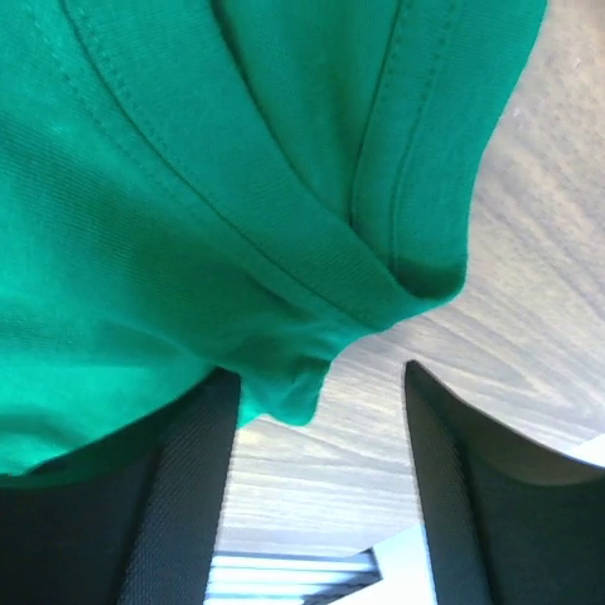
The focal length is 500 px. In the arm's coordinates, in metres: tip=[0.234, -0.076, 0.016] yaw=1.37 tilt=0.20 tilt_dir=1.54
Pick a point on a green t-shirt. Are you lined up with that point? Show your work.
Green t-shirt: pixel (182, 189)
Spot straight below the gripper: (318, 370)
Offset right in the picture ≈ -0.024 m
Offset up in the picture ≈ 0.069 m
Picture right, in the arm's axes = (cos(yaw), sin(yaw)) = (cos(1.37), sin(1.37)) = (0.199, 0.980)
Picture up, in the arm's axes = (-sin(yaw), cos(yaw)) = (-0.980, 0.199)
Move = offset right × picture right + offset up × picture up = -0.024 × (0.199, 0.980) + 0.069 × (-0.980, 0.199) = (-0.072, -0.010) m
New position = tip + move = (0.234, -0.076) + (-0.072, -0.010) = (0.162, -0.086) m
Distance to move = √((-0.072)² + (-0.010)²) = 0.073 m
Lined up (within 0.02 m)? 0.073 ≥ 0.02, so no
